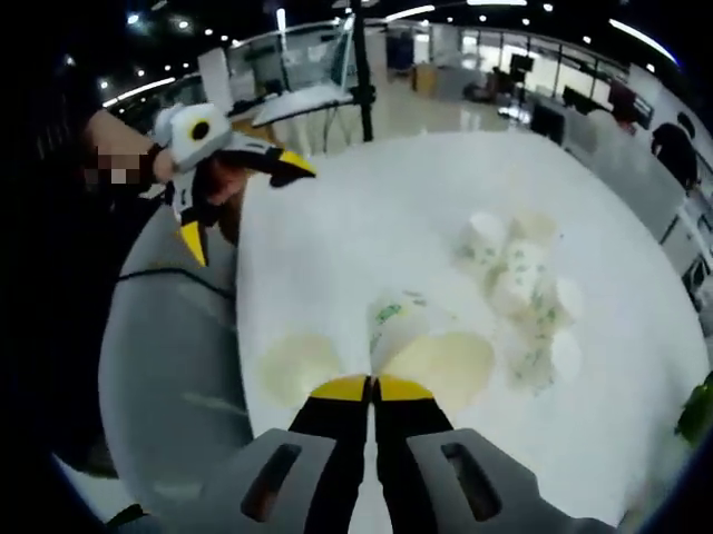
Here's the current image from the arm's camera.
### Need depth of the leaf-printed white paper cup near (x=429, y=354) from the camera. (in metres) Round it. Leave out the unit.
0.10

### Find the depth of the spot at pixel (x=238, y=441). (in metres) Round it. Leave out the unit.
0.20

### Depth to the round white table near (x=368, y=234), please. (in metres) Round it. Leave out the unit.
0.38

### Can you tell if the spot at pixel (x=518, y=219) is more than 0.6 meters away from the camera? (Y/N)
N

